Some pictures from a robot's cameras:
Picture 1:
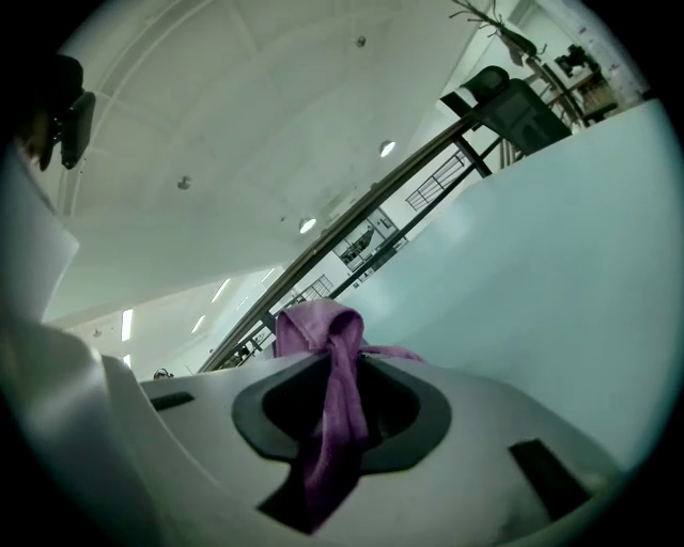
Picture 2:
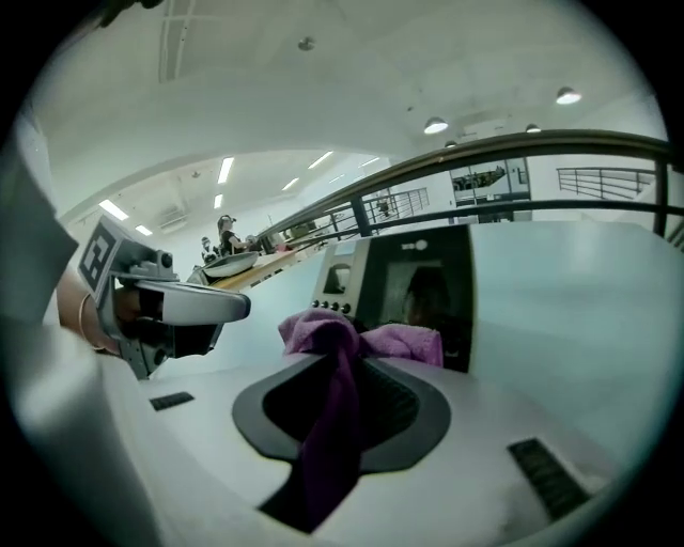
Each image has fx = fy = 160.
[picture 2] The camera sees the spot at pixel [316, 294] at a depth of 0.18 m.
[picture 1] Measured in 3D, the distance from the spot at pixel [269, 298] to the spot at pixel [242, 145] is 2.98 m.
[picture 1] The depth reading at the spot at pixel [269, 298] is 0.74 m.
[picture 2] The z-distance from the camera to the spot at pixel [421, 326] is 0.11 m.
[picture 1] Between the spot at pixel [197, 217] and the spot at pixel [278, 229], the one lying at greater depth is the spot at pixel [278, 229].
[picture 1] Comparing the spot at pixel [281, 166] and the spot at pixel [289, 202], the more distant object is the spot at pixel [289, 202].
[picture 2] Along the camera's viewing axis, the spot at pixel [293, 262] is 1.19 m out.
